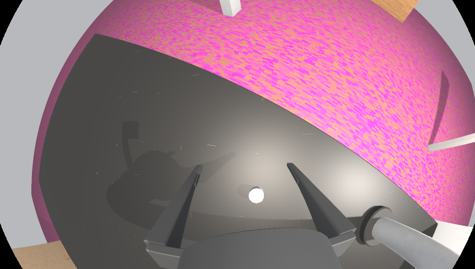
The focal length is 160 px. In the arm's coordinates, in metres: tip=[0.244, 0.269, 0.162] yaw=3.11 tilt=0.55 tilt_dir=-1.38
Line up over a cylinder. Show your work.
Cylinder: at (256, 194)
Spot straight below the gripper: (249, 165)
Gap right in the image ≈ 0.010 m
Gap up in the image ≈ -0.047 m
Image right, in the arm's axes = (cos(yaw), sin(yaw)) = (cos(3.11), sin(3.11)) = (-1.000, 0.032)
Image up, in the arm's axes = (-sin(yaw), cos(yaw)) = (-0.032, -1.000)
Move = gap right × image right + gap up × image up = 0.010 × (-1.000, 0.032) + (-0.047) × (-0.032, -1.000) = (-0.008, 0.047) m
Goal = tip + move = (0.244, 0.269) + (-0.008, 0.047) = (0.236, 0.316) m
Distance to move = √((-0.008)² + 0.047²) = 0.048 m
Lined up before the move (within 0.02 m)? 0.048 ≥ 0.02, so no
